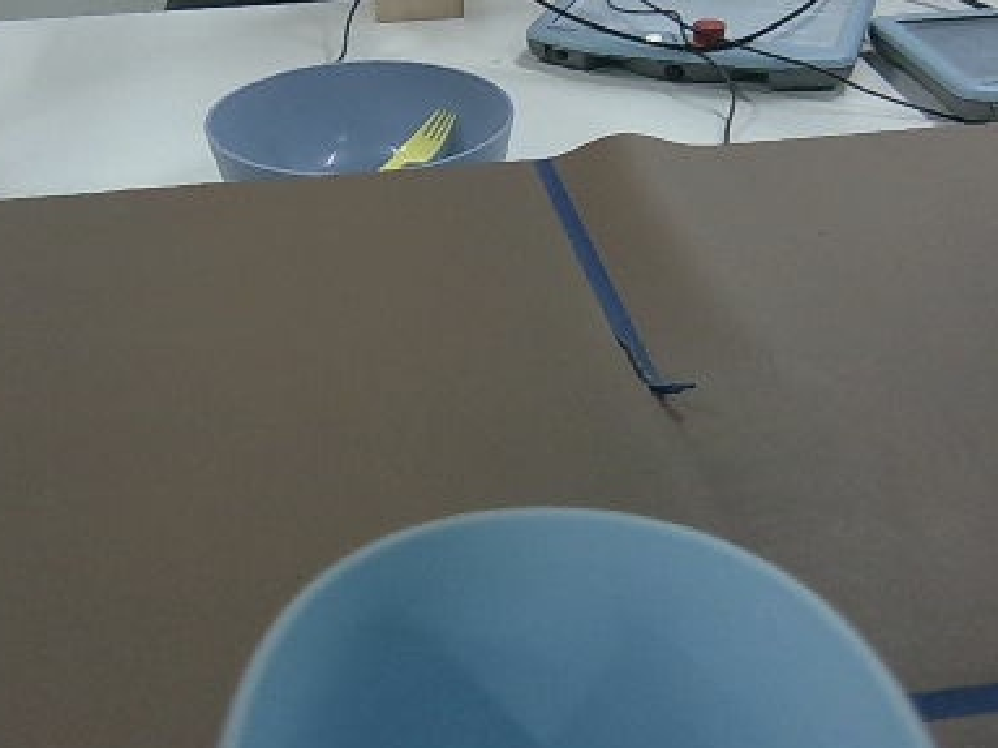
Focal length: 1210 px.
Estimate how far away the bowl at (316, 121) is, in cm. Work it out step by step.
Physical size ≈ 19.6 cm
Opposite edges: (206, 128), (510, 105)
Size in the image = sqrt((510 - 206)^2 + (128 - 105)^2) = 305 px
Distance = focal length * physical size / size in the image = 1210 * 19.6 / 305 = 77.8 cm
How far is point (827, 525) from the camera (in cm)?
41.7
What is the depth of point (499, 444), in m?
0.460
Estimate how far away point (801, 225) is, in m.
0.610
